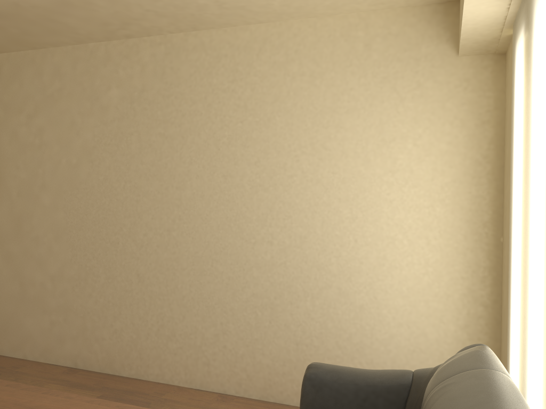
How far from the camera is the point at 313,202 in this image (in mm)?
3624

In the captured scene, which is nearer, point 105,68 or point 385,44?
point 385,44

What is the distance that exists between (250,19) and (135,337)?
2842 mm

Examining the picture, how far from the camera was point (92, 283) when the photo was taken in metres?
4.28

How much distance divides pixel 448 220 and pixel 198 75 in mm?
2333

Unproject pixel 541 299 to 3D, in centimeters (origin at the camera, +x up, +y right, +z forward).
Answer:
(-37, 103, 182)

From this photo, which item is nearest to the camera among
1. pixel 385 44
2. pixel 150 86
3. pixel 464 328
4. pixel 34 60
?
pixel 464 328

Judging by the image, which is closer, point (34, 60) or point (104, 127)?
point (104, 127)

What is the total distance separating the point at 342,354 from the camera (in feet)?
11.4

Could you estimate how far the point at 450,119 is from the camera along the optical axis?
10.9 ft

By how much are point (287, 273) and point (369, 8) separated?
2.09 meters

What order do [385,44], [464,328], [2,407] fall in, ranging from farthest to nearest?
[385,44]
[464,328]
[2,407]

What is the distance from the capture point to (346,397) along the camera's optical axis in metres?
2.33

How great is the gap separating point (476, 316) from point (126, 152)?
3.13 m

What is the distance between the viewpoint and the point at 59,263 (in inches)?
174

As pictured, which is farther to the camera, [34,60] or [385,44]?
[34,60]

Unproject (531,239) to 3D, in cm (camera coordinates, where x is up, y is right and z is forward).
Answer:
(-15, 112, 205)

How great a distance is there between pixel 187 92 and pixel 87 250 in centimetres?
171

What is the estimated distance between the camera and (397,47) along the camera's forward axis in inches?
137

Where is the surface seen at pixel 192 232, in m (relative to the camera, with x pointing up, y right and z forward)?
(-0.23, -0.68, 3.96)

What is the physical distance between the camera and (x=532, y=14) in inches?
84.7

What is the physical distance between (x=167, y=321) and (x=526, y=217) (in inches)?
114

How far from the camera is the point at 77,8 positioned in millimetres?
3689
